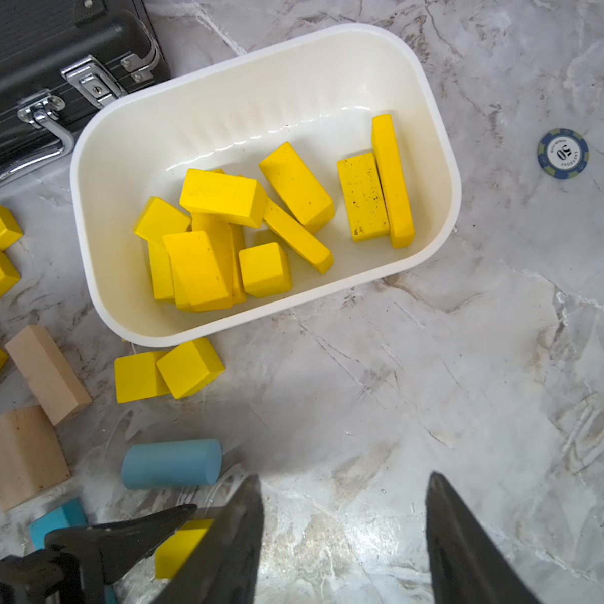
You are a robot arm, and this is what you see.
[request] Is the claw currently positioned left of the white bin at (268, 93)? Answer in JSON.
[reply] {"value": false}
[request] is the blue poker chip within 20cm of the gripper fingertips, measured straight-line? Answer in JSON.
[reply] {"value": false}
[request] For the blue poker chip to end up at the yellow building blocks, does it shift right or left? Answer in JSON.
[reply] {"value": "left"}
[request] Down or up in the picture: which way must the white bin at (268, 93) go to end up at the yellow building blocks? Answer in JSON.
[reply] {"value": "down"}
